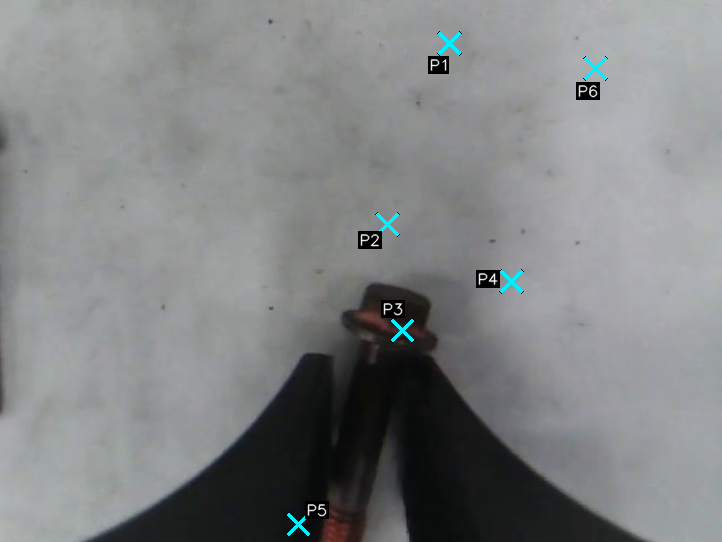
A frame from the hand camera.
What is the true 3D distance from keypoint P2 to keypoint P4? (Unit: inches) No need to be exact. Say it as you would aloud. one inch
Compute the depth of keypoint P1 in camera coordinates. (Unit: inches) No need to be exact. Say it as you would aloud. five inches
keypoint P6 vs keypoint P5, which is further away keypoint P6
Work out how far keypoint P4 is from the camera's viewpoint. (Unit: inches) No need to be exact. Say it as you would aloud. five inches
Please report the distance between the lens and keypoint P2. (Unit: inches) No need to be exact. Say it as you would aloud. five inches
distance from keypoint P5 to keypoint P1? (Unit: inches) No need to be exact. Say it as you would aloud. four inches
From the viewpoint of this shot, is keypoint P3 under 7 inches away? yes
